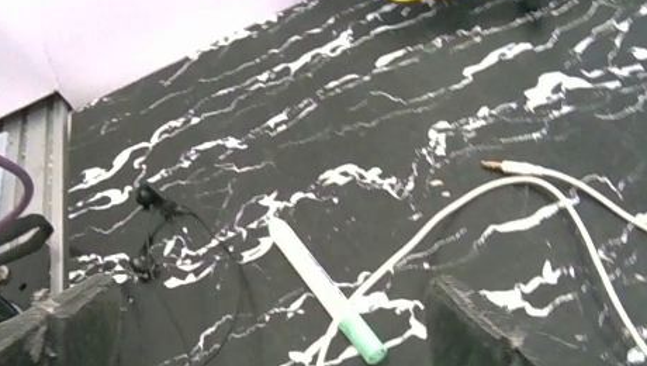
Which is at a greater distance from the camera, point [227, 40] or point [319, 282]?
point [227, 40]

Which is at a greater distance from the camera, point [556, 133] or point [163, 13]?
point [163, 13]

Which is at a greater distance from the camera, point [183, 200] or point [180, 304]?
point [183, 200]

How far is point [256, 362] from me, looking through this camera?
13.0 inches

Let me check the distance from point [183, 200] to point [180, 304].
3.8 inches

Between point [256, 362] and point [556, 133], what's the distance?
8.9 inches

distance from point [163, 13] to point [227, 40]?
2.6 inches

